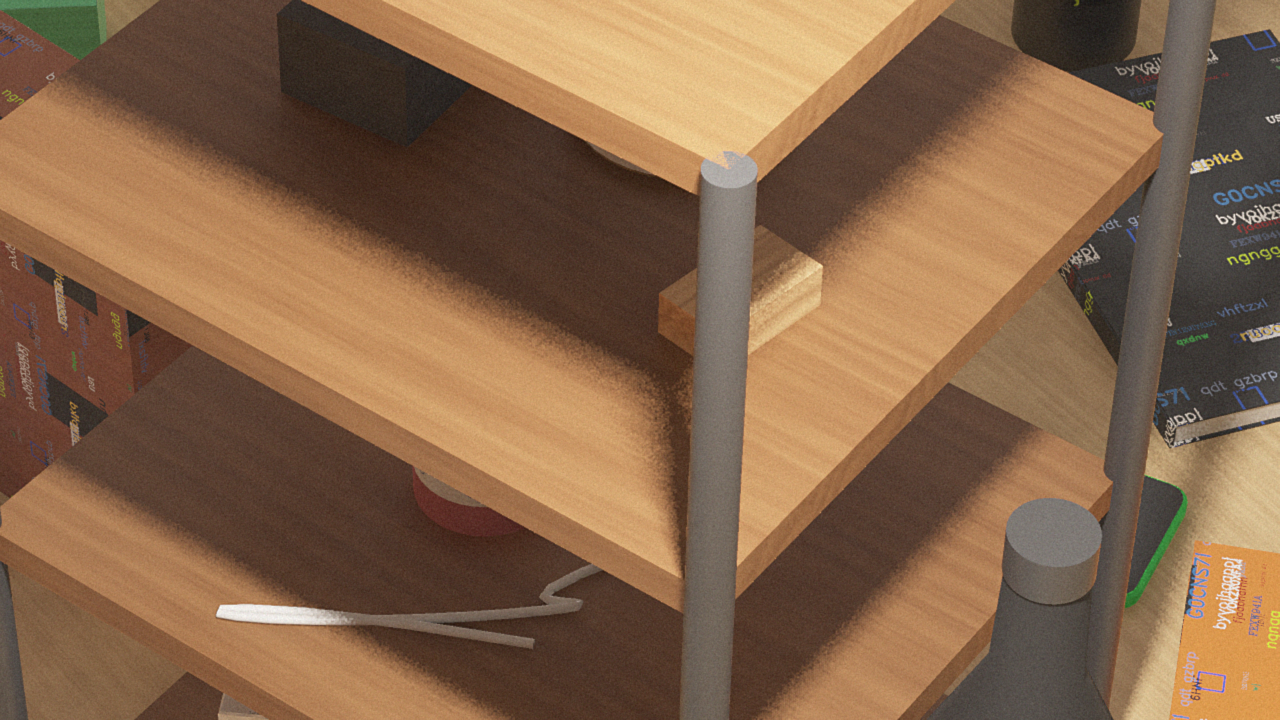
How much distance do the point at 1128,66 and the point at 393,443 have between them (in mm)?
729

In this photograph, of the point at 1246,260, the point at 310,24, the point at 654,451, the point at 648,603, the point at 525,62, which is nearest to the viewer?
the point at 525,62

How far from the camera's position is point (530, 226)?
4.200 ft

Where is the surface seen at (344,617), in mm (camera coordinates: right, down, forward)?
(-102, 89, 1374)

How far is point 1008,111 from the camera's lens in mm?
1326

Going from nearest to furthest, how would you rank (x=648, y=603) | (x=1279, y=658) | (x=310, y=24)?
1. (x=310, y=24)
2. (x=648, y=603)
3. (x=1279, y=658)

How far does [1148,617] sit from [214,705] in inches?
15.04

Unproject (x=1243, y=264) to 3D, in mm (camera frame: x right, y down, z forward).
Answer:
(268, -42, 1765)

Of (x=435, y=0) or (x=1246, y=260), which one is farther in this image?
(x=1246, y=260)

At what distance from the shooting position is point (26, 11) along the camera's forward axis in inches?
71.26

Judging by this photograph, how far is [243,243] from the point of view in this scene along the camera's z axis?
1272 millimetres

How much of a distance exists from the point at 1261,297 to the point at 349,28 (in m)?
0.588

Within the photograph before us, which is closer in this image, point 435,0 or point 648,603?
point 435,0

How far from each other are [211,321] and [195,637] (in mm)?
166

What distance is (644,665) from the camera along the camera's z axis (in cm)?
136.5

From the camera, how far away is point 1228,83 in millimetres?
1856

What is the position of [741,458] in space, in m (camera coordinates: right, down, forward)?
(0.029, 0.028, 1.123)

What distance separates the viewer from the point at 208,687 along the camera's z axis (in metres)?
1.573

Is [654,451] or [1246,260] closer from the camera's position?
[654,451]

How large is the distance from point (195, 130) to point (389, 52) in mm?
73

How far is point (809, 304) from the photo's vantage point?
1.251 metres

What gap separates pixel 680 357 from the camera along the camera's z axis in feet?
4.060

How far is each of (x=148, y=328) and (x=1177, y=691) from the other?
42.9 centimetres
